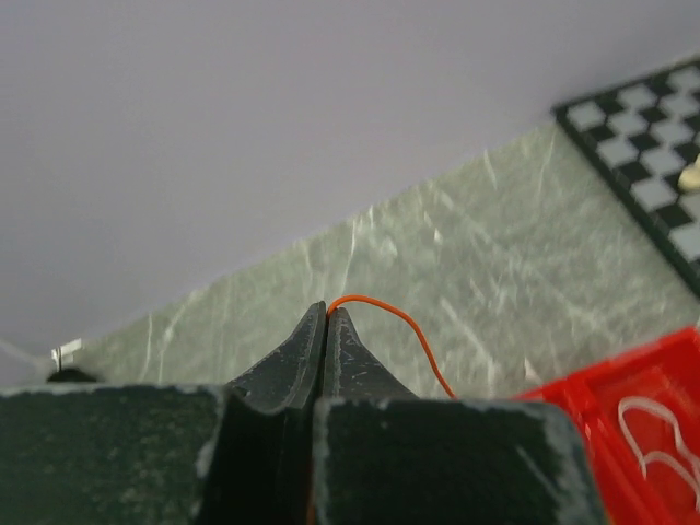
camera depth of the spot at pixel (671, 268) (centimeters)	47.2
the spot at pixel (671, 268) ↔ the spot at pixel (616, 201) distance (centimeters)	10.1
closer one (the spot at pixel (616, 201), the spot at pixel (295, 336))	spot at pixel (295, 336)
viewer distance to the spot at pixel (27, 176) (centimeters)	38.4
relative depth the spot at pixel (319, 225) wrt the spot at pixel (455, 42) (centimeters)	13.6
